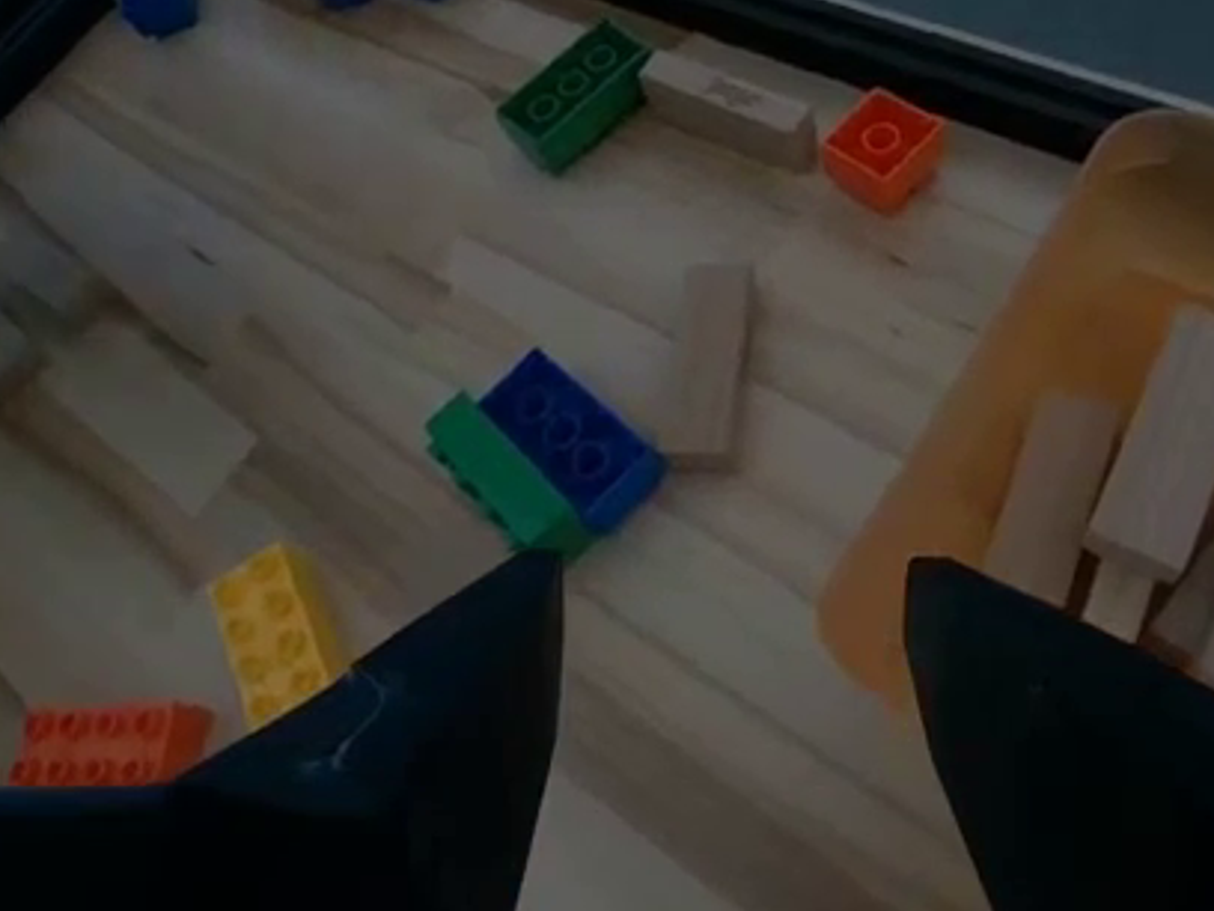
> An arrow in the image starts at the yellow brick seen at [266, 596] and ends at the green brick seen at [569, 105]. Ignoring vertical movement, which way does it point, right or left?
right
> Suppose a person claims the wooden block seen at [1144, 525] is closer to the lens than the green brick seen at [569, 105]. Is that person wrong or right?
right
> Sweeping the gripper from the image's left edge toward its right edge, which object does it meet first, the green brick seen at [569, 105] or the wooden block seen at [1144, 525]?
the green brick
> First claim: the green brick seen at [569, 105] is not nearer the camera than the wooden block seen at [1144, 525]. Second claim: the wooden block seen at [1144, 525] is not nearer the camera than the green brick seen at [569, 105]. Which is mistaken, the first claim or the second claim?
the second claim
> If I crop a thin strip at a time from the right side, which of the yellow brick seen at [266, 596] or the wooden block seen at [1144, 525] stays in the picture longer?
the yellow brick
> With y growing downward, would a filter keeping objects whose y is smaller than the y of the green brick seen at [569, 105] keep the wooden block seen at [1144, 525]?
no
